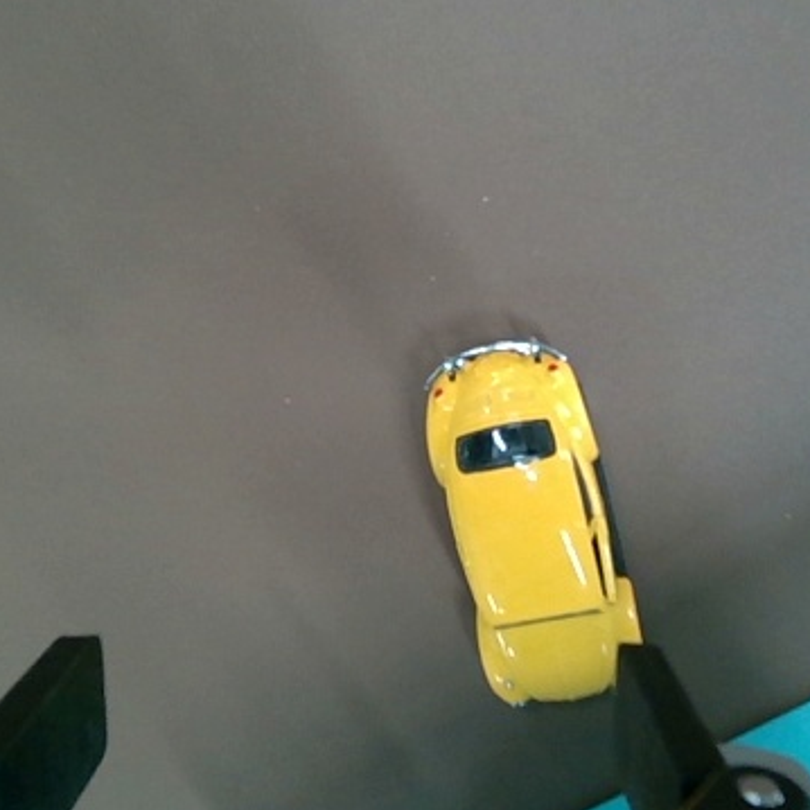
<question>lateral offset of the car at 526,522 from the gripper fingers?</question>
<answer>Estimate: 38 millimeters to the right.</answer>
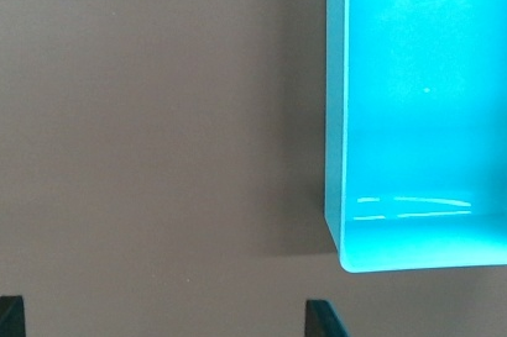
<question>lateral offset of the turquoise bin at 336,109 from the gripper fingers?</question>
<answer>Estimate: 148 millimeters to the right.</answer>
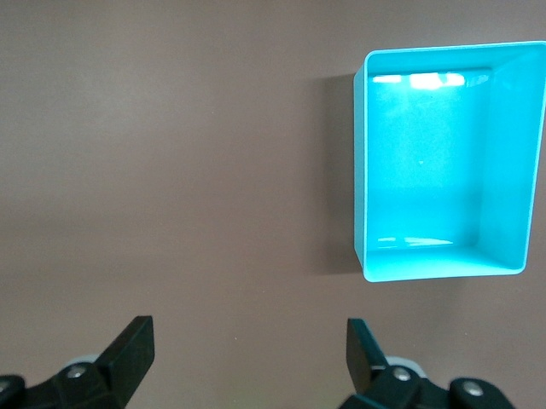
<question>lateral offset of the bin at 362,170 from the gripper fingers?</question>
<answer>Estimate: 143 millimeters to the right.</answer>
